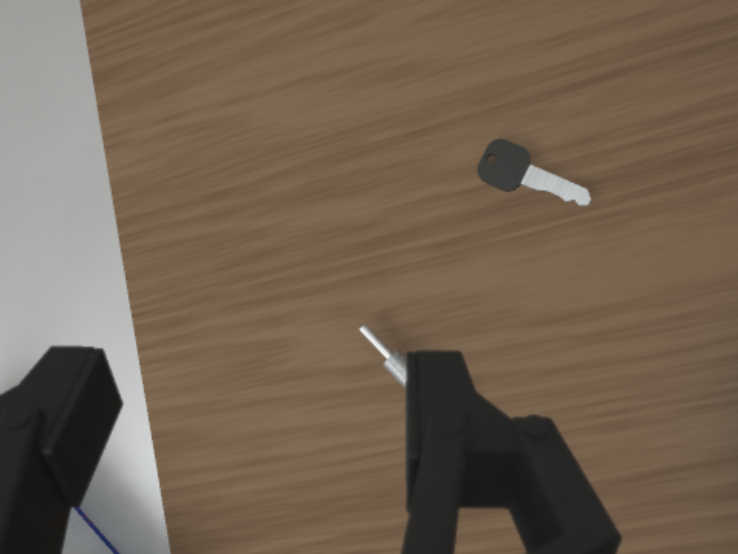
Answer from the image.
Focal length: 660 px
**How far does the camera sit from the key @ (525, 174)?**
10.4 inches

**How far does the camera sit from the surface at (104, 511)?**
12.1 inches

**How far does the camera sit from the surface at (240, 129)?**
11.9 inches

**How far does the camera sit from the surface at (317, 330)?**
11.2 inches

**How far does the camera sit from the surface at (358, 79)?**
11.4 inches

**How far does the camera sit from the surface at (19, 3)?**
13.5 inches

